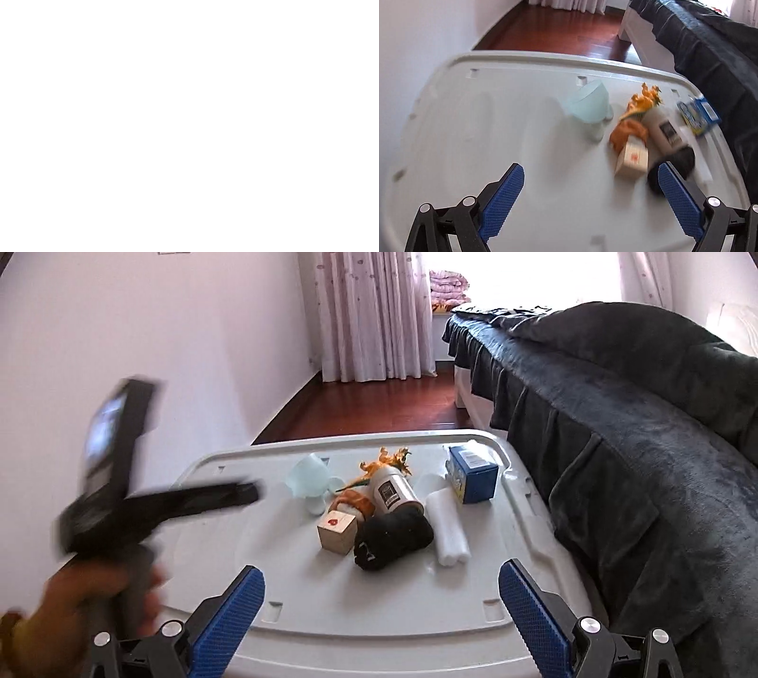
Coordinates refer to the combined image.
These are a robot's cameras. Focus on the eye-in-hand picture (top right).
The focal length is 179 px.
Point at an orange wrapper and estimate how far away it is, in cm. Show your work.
Location: (627, 129)
Opposite edges: (609, 141), (646, 127)
Size in the image = √((646 − 609)² + (141 − 127)²) = 40 px
Actual size ≈ 5.9 cm
Distance from the camera = focal length × actual size / size in the image = 179 × 5.9 / 40 = 26.4 cm
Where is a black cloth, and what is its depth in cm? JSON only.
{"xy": [681, 161], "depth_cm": 21.3}
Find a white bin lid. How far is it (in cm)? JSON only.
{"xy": [504, 132], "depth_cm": 23.3}
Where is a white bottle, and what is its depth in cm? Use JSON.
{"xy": [666, 132], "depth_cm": 25.0}
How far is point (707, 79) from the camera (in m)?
0.418
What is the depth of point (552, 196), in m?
0.195
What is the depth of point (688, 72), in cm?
50.4
